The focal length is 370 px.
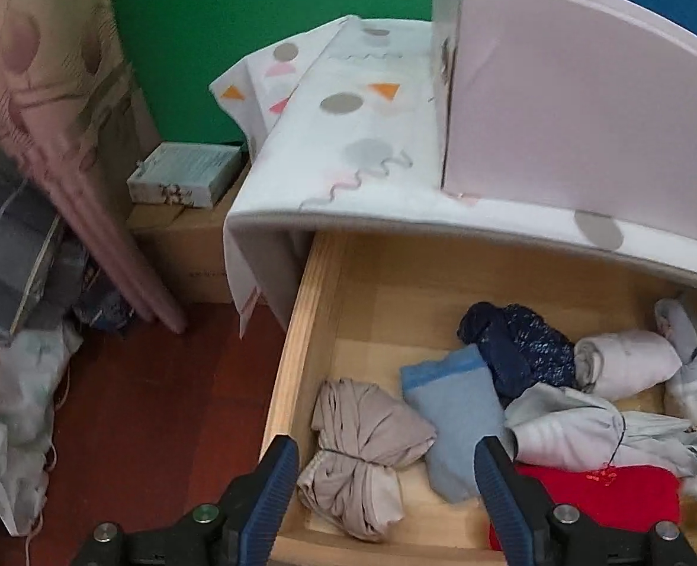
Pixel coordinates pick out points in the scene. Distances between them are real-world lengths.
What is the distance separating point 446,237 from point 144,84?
0.639 m

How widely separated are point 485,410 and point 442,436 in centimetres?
3.4

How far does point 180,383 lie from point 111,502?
12.09 inches

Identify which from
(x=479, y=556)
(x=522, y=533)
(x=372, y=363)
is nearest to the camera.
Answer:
(x=522, y=533)

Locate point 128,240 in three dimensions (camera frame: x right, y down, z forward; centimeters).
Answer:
(-33.5, -7.8, 48.2)

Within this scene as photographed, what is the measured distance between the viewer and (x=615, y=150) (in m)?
0.144

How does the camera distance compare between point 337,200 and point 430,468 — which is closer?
point 337,200

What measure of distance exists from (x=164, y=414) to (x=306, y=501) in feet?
1.785

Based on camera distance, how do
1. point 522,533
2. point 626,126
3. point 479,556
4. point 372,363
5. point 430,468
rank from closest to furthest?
1. point 522,533
2. point 626,126
3. point 479,556
4. point 430,468
5. point 372,363

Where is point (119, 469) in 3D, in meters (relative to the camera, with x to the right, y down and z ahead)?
(-0.484, 0.351, 0.563)

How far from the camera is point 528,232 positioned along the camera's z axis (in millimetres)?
170

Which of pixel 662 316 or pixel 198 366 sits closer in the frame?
pixel 662 316

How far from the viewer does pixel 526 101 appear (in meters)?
0.140

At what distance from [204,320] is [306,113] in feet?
1.909

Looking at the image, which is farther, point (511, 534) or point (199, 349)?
point (199, 349)

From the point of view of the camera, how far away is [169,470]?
555 mm

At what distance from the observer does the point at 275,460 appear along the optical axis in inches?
3.72

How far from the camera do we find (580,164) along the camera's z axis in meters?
0.158

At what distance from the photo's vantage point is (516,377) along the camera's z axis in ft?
0.770

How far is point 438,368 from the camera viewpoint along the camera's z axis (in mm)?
248

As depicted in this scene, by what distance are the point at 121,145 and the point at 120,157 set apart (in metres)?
0.020

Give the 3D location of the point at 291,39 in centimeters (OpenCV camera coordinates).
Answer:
(-8.2, -32.2, 39.5)

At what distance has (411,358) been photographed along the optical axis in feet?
0.945
